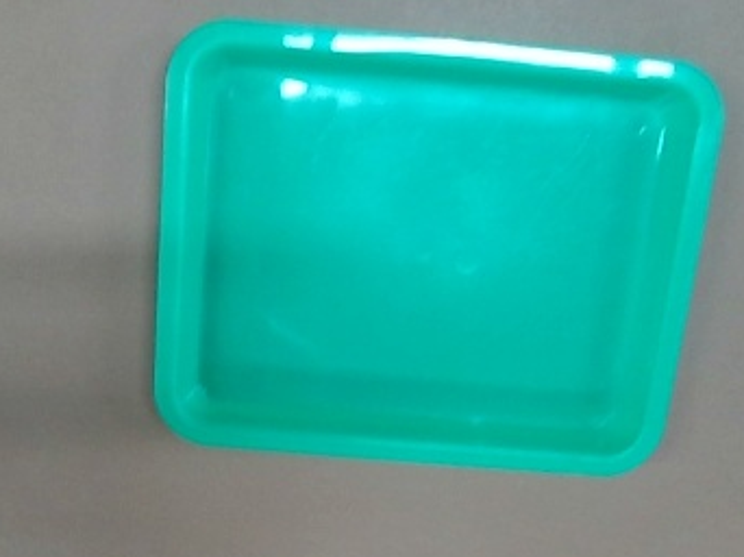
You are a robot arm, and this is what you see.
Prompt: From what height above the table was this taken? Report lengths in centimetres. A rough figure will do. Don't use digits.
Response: Fifty-four centimetres.

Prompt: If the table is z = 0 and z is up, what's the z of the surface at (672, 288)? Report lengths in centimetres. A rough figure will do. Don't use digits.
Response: Two centimetres.

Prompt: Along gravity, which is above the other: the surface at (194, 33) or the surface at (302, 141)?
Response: The surface at (194, 33).

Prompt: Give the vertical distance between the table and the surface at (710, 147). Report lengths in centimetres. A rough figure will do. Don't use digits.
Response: Two centimetres.

